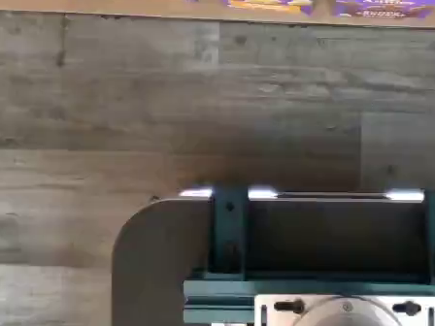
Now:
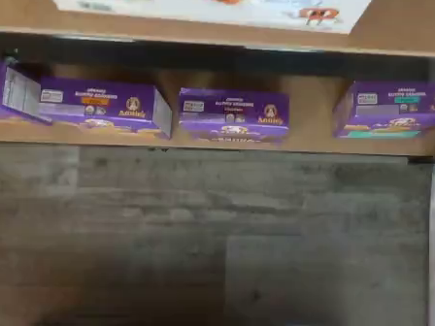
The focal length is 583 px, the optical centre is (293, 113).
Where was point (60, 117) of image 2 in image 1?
out of view
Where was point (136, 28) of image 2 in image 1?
out of view
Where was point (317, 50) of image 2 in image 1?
out of view
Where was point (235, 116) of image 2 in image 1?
out of view
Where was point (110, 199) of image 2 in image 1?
[250, 75]
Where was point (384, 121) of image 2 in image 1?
out of view
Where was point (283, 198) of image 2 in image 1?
[418, 77]
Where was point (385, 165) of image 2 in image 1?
out of view
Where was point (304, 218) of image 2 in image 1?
out of view
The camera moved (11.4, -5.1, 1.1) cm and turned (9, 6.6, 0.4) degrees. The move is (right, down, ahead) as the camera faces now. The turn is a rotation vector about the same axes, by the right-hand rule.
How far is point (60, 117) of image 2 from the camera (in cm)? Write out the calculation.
In image 1: out of view, so can't triangulate
Depth by eye ~ 74.1 cm
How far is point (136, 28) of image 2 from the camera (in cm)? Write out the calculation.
In image 1: out of view, so can't triangulate
Depth by eye ~ 28.6 cm
